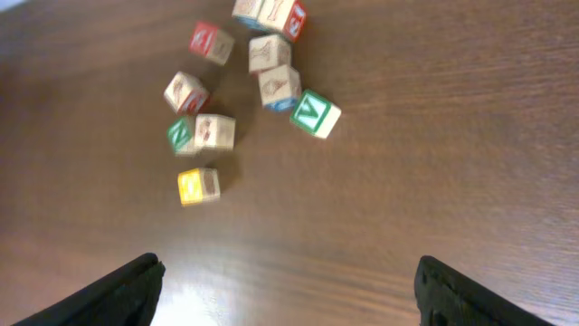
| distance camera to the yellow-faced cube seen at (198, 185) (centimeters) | 30.5 |
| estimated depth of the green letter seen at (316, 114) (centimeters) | 25.1 |
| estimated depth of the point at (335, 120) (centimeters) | 26.9 |
